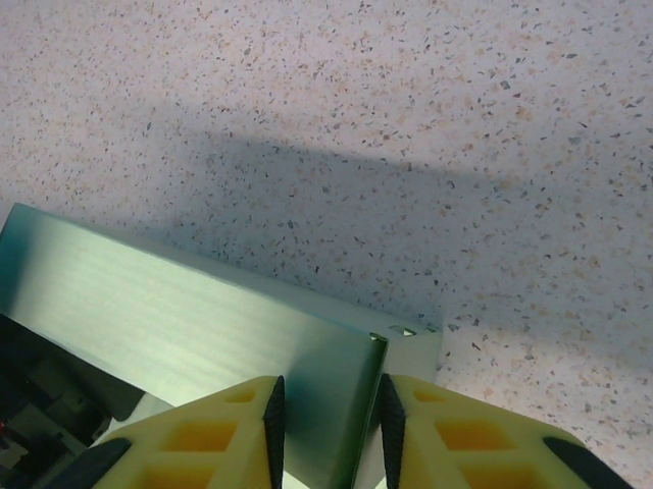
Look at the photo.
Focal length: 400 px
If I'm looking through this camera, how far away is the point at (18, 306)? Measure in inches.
5.1 in
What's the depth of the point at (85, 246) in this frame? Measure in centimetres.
12.2 cm
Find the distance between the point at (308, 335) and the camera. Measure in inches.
3.7 in
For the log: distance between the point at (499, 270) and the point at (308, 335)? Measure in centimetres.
11.1 cm
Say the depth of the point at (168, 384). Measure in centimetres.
10.4 cm
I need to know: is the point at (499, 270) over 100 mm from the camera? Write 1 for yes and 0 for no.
1
